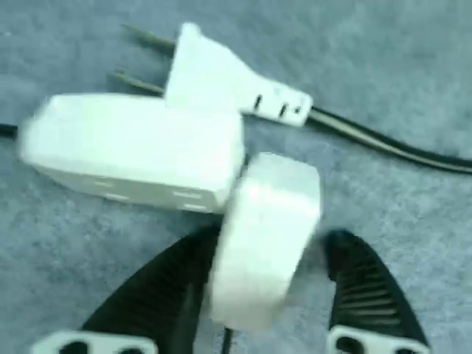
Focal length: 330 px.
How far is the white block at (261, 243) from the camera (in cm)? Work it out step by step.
True size ≈ 2.7 cm
Opposite edges: (221, 230), (301, 257)
Size in pixels = √((301 − 221)² + (257 − 230)²) = 84 px
Distance = focal length × true size / size in pixels = 330 × 2.7 / 84 = 10.6 cm
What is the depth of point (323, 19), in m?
0.10
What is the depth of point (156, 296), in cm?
9.0
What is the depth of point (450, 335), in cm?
14.7
